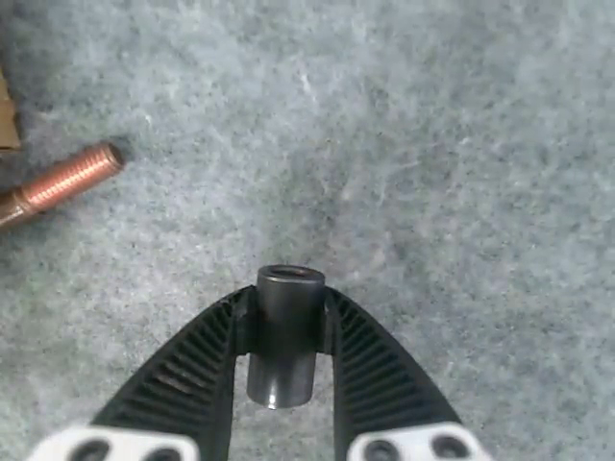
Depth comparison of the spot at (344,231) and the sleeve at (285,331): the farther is the spot at (344,231).
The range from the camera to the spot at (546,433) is 15.3 cm.
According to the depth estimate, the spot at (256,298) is 12.1 cm from the camera.
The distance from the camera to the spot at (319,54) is 12.9 cm.
